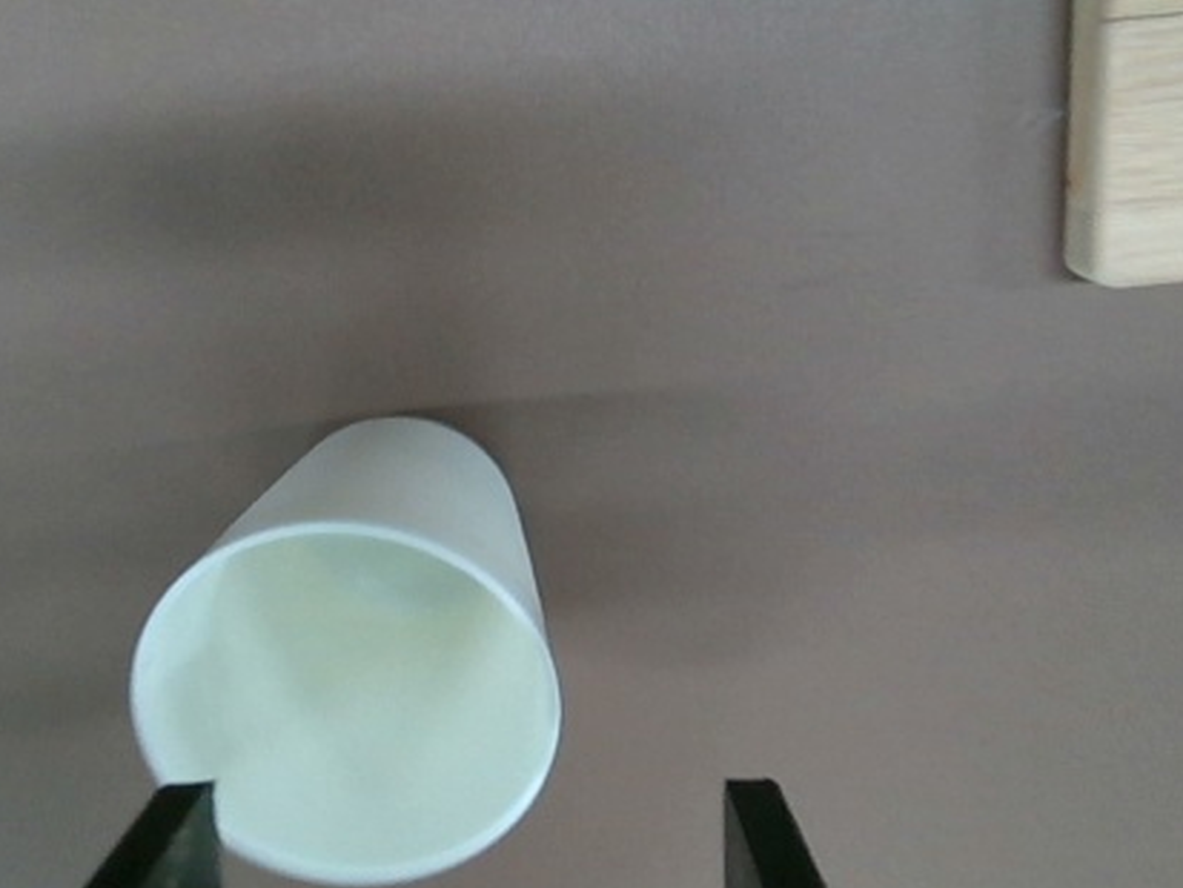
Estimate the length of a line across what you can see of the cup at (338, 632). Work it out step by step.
Real size: about 7.6 cm
Edge pixels: (232, 526), (522, 816)
Apparent size = sqrt((522 - 232)^2 + (816 - 526)^2) = 410 px
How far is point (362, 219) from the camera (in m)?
0.245
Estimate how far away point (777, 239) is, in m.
0.246
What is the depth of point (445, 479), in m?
0.223
